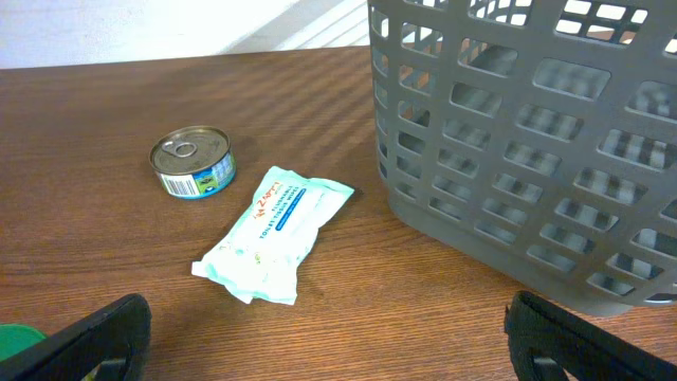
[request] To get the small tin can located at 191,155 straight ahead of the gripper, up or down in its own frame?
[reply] Down
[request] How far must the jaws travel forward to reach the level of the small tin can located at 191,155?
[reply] 23.5 cm
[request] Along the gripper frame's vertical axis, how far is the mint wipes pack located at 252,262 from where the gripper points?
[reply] Down: 8.3 cm
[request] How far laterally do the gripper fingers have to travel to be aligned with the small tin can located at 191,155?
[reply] Left: 13.9 cm
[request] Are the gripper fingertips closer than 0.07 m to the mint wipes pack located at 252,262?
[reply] Nope
